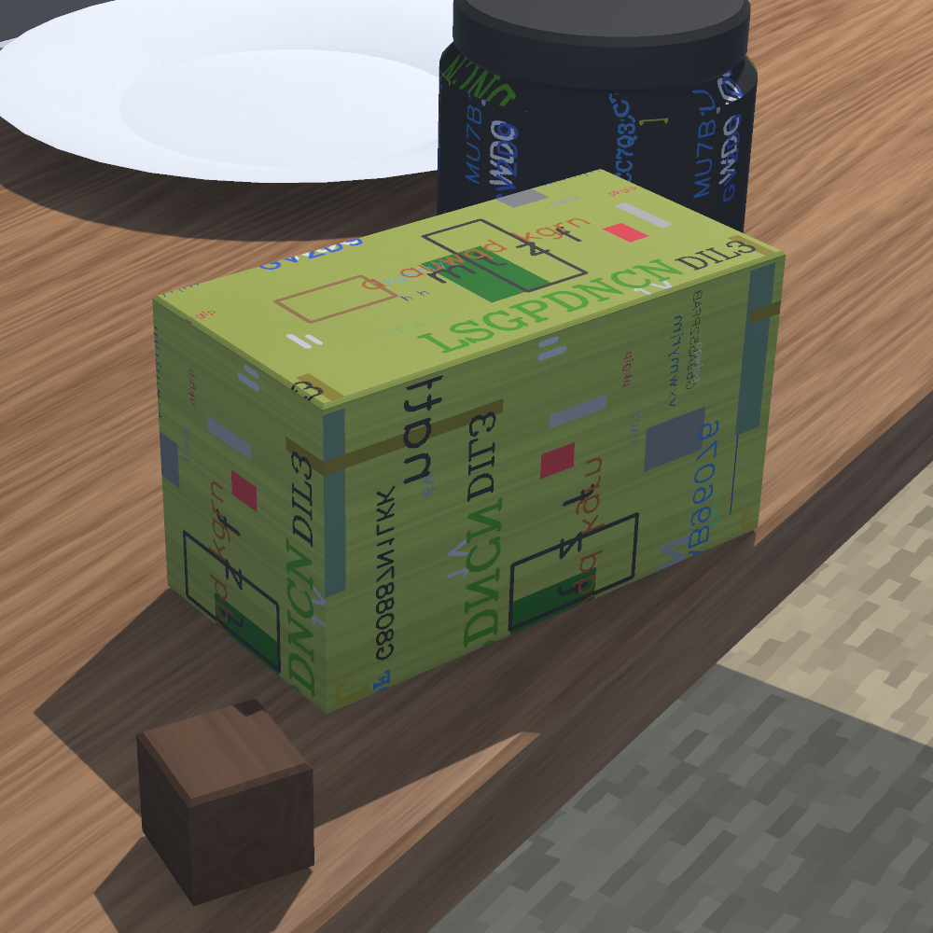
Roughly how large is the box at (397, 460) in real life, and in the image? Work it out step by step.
True size ≈ 14.6 cm
Opposite edges: (164, 527), (774, 352)
Apparent size = √((774 − 164)² + (527 − 352)²) = 635 px
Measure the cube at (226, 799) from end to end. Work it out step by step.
True size ≈ 3.3 cm
Opposite edges: (199, 716), (255, 884)
Apparent size = √((255 − 199)² + (884 − 716)²) = 177 px
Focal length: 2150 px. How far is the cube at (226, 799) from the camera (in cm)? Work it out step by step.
Depth = focal length × true size ÷ apparent size = 2150 × 3.3 ÷ 177 = 40.1 cm
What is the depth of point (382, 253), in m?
0.482
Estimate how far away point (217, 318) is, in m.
0.450
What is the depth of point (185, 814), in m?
0.391
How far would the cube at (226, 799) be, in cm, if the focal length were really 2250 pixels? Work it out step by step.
Depth = focal length × true size ÷ apparent size = 2250 × 3.3 ÷ 177 = 41.9 cm
